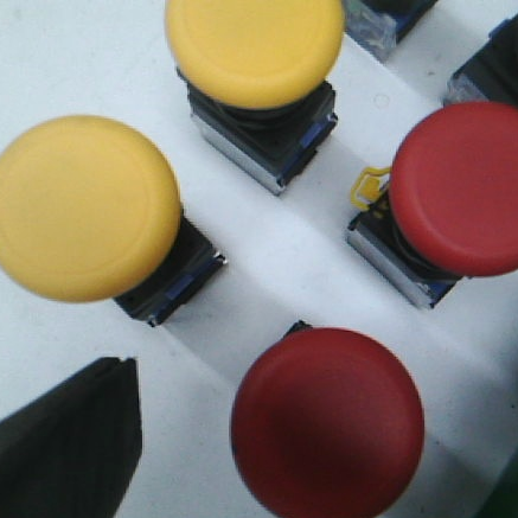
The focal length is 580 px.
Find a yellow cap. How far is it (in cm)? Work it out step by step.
Location: (83, 208)
Opposite edges: (81, 116), (81, 300)
Span in pixels = 300 - 116 = 184 px
Physical span ≈ 3.7 cm
Distance from the camera = focal length × physical span / span in pixels = 580 × 3.7 / 184 = 11.7 cm
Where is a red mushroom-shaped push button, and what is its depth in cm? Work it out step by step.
Location: (327, 415)
Opposite edges: (231, 429), (423, 429)
Span in pixels = 423 - 231 = 192 px
Physical span ≈ 3.8 cm
Distance from the camera = focal length × physical span / span in pixels = 580 × 3.8 / 192 = 11.5 cm
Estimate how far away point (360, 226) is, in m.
0.166
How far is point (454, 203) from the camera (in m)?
0.121
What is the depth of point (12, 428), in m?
0.074
